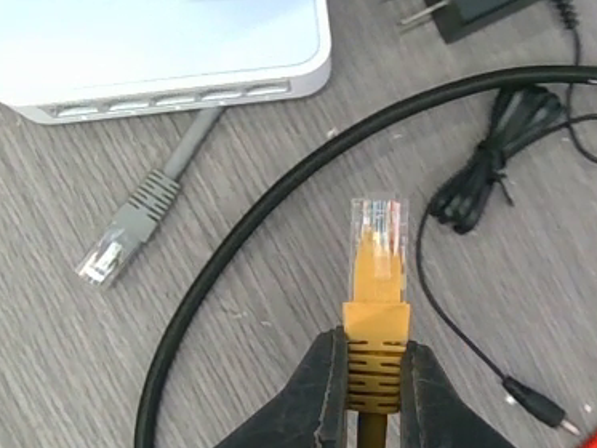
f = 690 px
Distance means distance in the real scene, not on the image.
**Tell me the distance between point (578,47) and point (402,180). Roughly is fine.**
About 8 centimeters

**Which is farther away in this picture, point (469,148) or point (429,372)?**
Point (469,148)

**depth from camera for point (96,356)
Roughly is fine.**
About 24 centimeters

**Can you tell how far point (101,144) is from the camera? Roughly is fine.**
About 24 centimeters

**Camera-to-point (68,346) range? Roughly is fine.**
About 24 centimeters

